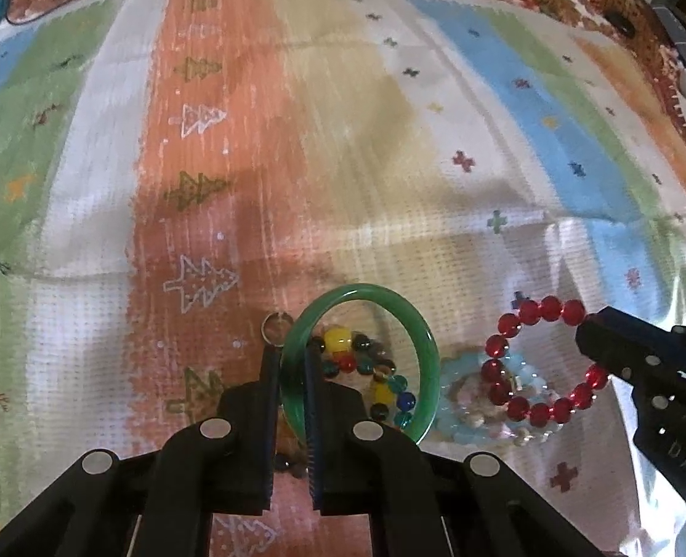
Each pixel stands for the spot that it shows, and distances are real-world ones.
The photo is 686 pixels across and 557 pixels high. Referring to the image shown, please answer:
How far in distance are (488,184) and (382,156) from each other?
3.20 inches

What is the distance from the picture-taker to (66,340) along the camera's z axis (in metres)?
0.161

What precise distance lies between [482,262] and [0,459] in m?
0.309

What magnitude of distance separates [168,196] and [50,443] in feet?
0.535

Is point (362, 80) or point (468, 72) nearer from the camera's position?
point (362, 80)

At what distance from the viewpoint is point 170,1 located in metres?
0.319

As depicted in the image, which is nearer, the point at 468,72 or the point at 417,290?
the point at 417,290

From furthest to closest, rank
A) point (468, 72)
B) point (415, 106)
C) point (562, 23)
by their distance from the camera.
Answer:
point (562, 23) → point (468, 72) → point (415, 106)

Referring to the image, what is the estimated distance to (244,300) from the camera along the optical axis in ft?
0.645

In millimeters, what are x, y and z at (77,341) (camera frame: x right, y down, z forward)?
(-139, 35, 163)

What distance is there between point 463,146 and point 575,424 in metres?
0.214

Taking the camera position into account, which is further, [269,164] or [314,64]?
[314,64]

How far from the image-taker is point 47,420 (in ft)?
0.462

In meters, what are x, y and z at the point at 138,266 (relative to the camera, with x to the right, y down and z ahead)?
(-0.114, -0.006, 0.190)

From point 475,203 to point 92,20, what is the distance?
1.494 ft

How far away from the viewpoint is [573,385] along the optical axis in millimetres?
203

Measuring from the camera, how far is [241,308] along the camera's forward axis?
0.638ft

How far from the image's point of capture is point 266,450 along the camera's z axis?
0.071 meters

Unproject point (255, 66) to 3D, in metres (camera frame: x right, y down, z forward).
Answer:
(-0.069, -0.181, 0.280)

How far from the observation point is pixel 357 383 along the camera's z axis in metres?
0.188

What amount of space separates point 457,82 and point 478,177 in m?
0.125

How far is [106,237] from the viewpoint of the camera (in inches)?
7.56

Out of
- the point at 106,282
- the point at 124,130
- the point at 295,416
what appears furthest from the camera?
the point at 124,130
